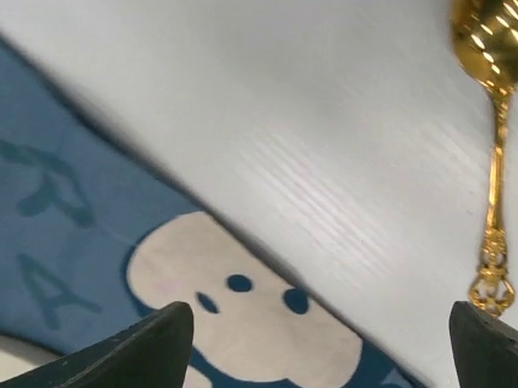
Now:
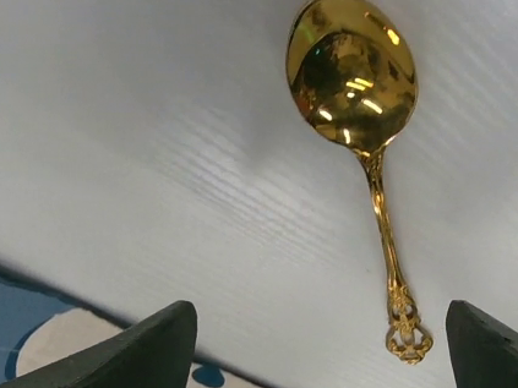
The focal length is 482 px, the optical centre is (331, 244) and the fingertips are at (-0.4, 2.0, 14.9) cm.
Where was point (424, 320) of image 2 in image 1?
[511, 272]
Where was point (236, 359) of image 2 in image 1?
[324, 289]
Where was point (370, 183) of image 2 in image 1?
[496, 121]
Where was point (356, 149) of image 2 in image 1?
[493, 85]
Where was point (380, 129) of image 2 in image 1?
out of view
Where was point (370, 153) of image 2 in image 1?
[505, 91]
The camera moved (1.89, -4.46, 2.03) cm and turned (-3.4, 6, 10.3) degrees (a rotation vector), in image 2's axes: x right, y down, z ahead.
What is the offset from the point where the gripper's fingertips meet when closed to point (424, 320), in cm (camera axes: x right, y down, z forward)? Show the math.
Match in image 1: (511, 272)
Lens distortion: small
Corrected for the turn = (511, 272) rotated by (3.4, -6, -10.3) degrees = (455, 216)
Disparity in y = 216 - 320 = -104 px
Pixels from centre = 216 - 244 = -28 px
Depth = (focal length * move down - pixels from centre * move ahead) / disparity = (482 * (-4.46) - (-28) * 2.03) / (-104) = (-2149.72 - (-56.84)) / (-104) = -2092.88 / (-104) = 20.1 cm
Right of the camera = (x - centre x) * depth / focal length = (424 - 331) * 20.1 / 482 = 3.9 cm
Down from the camera = (y - centre y) * depth / focal length = (320 - 244) * 20.1 / 482 = 3.2 cm
Offset = (right, down, depth) - fingertips = (3.9, 3.2, 20.1) - (-0.4, 2.0, 14.9) = (4.3, 1.2, 5.2) cm
Would the fingertips close on that exact spot? no
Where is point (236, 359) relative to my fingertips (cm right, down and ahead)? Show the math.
Match in image 1: (324, 289)
Lens distortion: small
Corrected for the turn = (324, 289) rotated by (3.4, -6, -10.3) degrees = (279, 266)
Disparity in y = 266 - 359 = -93 px
Pixels from centre = 266 - 244 = 22 px
Depth = (focal length * move down - pixels from centre * move ahead) / disparity = (482 * (-4.46) - 22 * 2.03) / (-93) = (-2149.72 - 44.66) / (-93) = -2194.38 / (-93) = 23.6 cm
Right of the camera = (x - centre x) * depth / focal length = (236 - 331) * 23.6 / 482 = -4.7 cm
Down from the camera = (y - centre y) * depth / focal length = (359 - 244) * 23.6 / 482 = 5.6 cm
Offset = (right, down, depth) - fingertips = (-4.7, 5.6, 23.6) - (-0.4, 2.0, 14.9) = (-4.3, 3.6, 8.7) cm
Would the fingertips close on that exact spot? no
